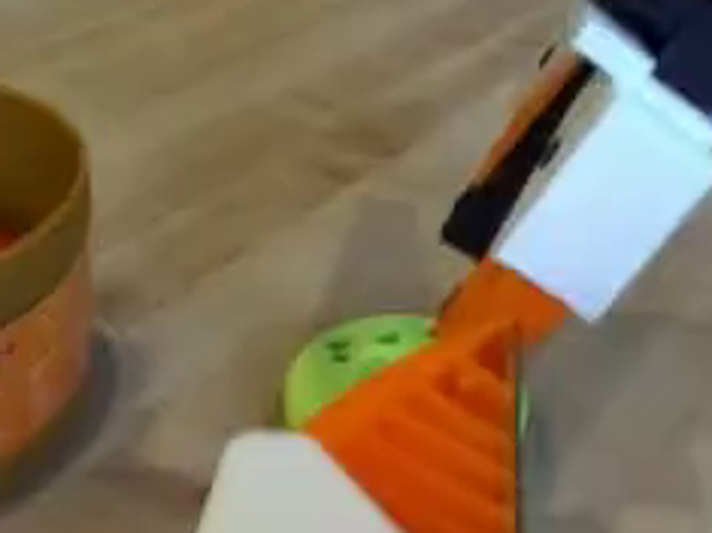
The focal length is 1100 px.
Compute the depth of the spot at (622, 467) in camera coordinates. In cm, please.
=> 39.8 centimetres
how much further is the spot at (34, 171) than the spot at (601, 40) from the cam
In cm, please.
=> 12.2 centimetres
The spot at (180, 7) closer than 100 centimetres to the lens?
=> yes
When you look at this picture and think about how far things are from the camera, which would you say is nearer, the spot at (53, 225) or the spot at (689, 180)?
=> the spot at (689, 180)
